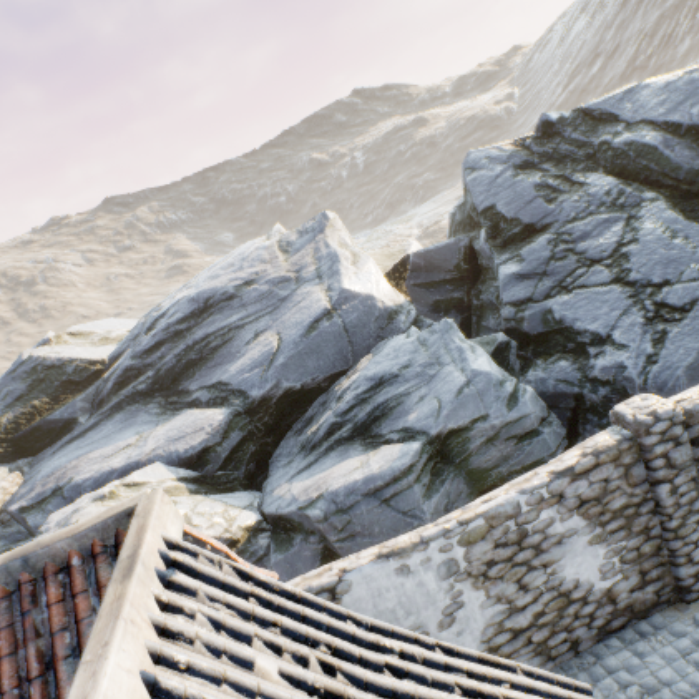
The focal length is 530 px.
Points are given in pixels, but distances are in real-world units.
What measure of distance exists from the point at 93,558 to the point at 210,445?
422 inches

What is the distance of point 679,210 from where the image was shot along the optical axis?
12962 mm

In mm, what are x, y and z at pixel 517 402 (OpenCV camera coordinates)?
(3613, 1165, 11648)

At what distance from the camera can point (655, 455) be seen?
7541 millimetres

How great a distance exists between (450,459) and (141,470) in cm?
784

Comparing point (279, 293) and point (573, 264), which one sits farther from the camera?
point (279, 293)

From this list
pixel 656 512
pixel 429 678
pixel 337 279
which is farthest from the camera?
pixel 337 279

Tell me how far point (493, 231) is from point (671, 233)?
5320mm

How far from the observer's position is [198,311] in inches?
799

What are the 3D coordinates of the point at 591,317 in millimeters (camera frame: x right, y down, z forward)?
(5419, -697, 12134)

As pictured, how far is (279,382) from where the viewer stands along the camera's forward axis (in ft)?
50.0

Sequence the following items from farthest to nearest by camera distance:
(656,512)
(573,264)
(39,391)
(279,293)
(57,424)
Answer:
(39,391) → (57,424) → (279,293) → (573,264) → (656,512)

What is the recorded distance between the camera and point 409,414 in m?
12.3

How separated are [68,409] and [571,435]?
18.8 m

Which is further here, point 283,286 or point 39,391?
point 39,391

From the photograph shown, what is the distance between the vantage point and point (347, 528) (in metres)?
10.8

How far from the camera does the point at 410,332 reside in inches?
590

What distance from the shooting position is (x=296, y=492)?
1213cm

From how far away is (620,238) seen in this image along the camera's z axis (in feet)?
42.5

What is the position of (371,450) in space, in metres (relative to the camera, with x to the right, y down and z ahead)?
(0.47, 2.33, 12.18)

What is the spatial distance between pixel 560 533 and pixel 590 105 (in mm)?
13638

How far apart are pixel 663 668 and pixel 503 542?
9.27 ft

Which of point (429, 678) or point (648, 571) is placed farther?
point (648, 571)
